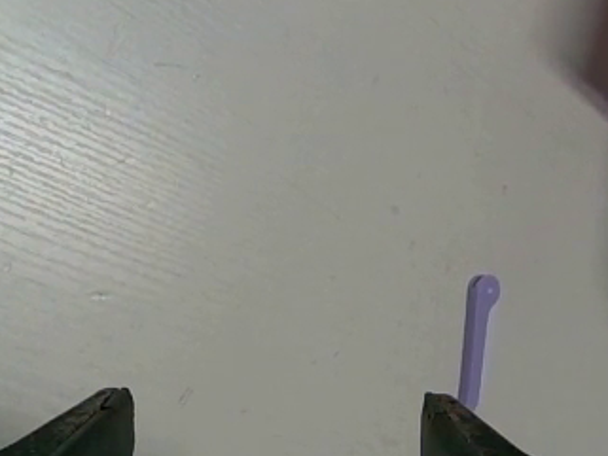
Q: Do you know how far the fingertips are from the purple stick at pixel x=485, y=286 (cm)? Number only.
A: 22.6
